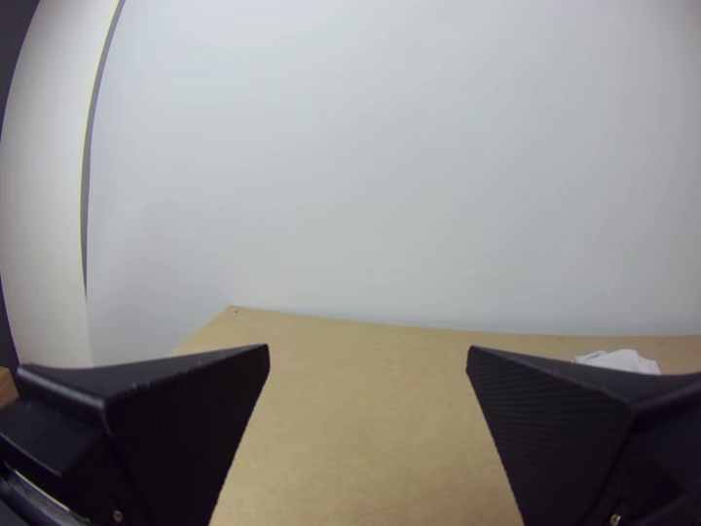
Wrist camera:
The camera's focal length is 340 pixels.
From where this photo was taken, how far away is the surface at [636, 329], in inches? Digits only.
22.0
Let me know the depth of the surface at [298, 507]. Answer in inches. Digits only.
7.6
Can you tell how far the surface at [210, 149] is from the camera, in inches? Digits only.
21.0
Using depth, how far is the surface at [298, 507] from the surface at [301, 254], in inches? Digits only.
16.5
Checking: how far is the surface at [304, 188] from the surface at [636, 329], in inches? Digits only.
30.9
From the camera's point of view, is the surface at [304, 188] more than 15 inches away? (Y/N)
Y
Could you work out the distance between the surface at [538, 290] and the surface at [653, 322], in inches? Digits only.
15.1
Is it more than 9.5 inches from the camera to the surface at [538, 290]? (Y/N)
Y
